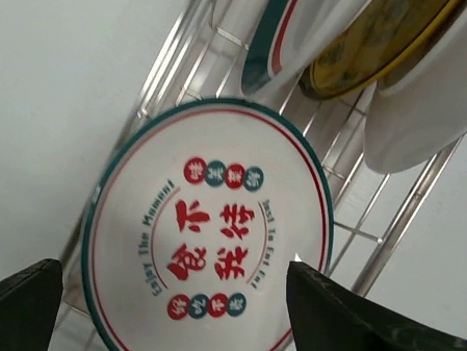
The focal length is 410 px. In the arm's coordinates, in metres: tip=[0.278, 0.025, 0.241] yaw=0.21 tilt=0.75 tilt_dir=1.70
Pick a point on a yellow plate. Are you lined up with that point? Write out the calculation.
Yellow plate: pixel (415, 1)
Spot straight below the gripper: (166, 224)
Error right in the picture ~ 0.139 m
Error up in the picture ~ 0.129 m
Picture right, in the arm's axes = (cos(yaw), sin(yaw)) = (cos(0.21), sin(0.21)) = (0.978, 0.208)
Picture up, in the arm's axes = (-sin(yaw), cos(yaw)) = (-0.208, 0.978)
Move = error right * picture right + error up * picture up = 0.139 * (0.978, 0.208) + 0.129 * (-0.208, 0.978) = (0.109, 0.155) m
New position = tip + move = (0.278, 0.025) + (0.109, 0.155) = (0.387, 0.180) m
Length of the move = sqrt(0.109**2 + 0.155**2) = 0.189 m
Lined up (within 0.02 m)? 0.189 >= 0.02, so no
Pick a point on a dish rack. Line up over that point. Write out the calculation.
Dish rack: pixel (198, 66)
Spot straight below the gripper: (166, 224)
Error right in the picture ~ 0.029 m
Error up in the picture ~ 0.124 m
Picture right, in the arm's axes = (cos(yaw), sin(yaw)) = (cos(0.21), sin(0.21)) = (0.978, 0.208)
Picture up, in the arm's axes = (-sin(yaw), cos(yaw)) = (-0.208, 0.978)
Move = error right * picture right + error up * picture up = 0.029 * (0.978, 0.208) + 0.124 * (-0.208, 0.978) = (0.003, 0.127) m
New position = tip + move = (0.278, 0.025) + (0.003, 0.127) = (0.281, 0.152) m
Length of the move = sqrt(0.003**2 + 0.127**2) = 0.127 m
Lined up before moving (within 0.02 m)? 0.127 >= 0.02, so no
